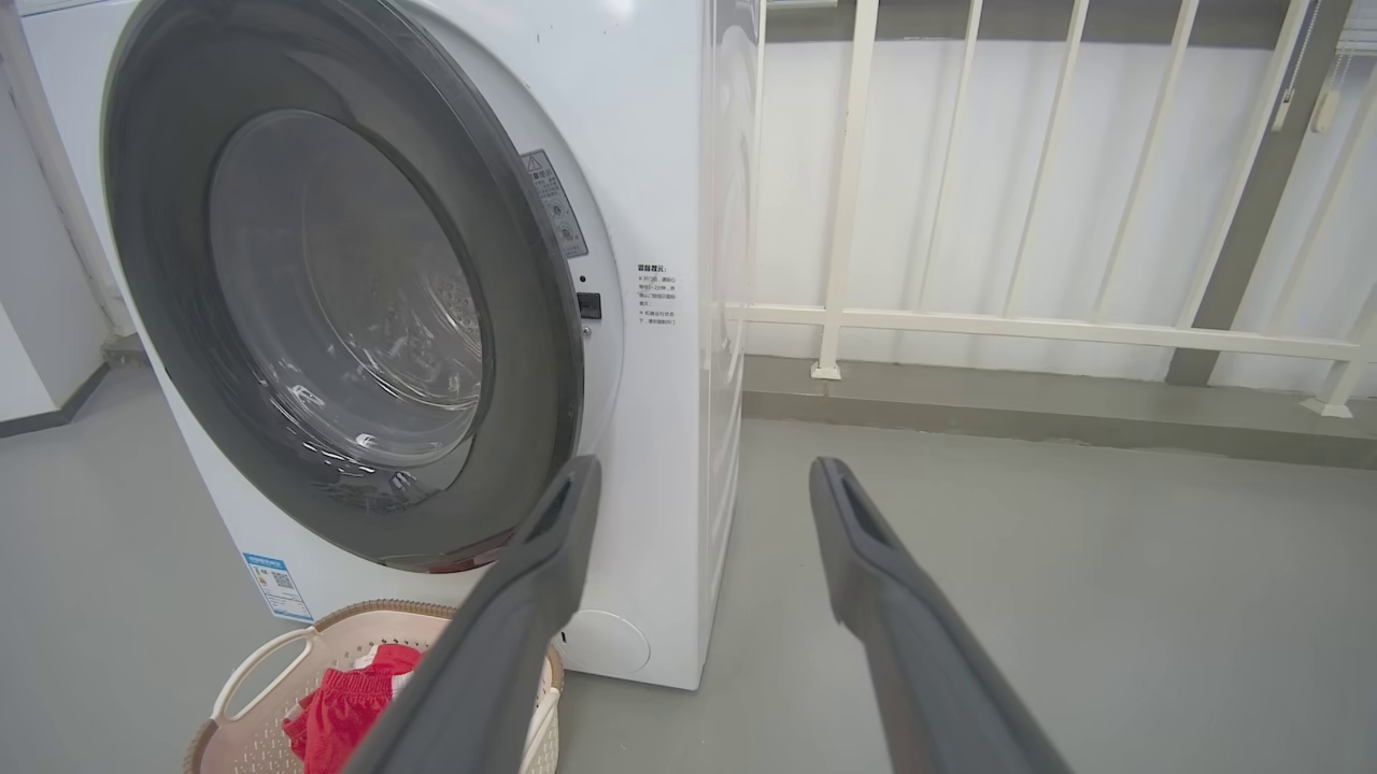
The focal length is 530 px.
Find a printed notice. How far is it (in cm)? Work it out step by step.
Location: (657, 297)
Edges: (657, 264), (657, 325)
Apparent span = 325 − 264 = 61 px
Real span ≈ 4.5 cm
Depth = focal length × real span ÷ apparent span = 530 × 4.5 ÷ 61 = 39.1 cm
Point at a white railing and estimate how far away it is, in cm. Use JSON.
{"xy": [953, 324], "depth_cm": 124.6}
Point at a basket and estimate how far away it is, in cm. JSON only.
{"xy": [241, 745], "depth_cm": 45.6}
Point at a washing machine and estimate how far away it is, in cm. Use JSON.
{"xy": [509, 272], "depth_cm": 37.1}
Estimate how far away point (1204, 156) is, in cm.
107.5
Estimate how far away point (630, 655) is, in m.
0.59
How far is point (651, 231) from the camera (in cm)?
38.5
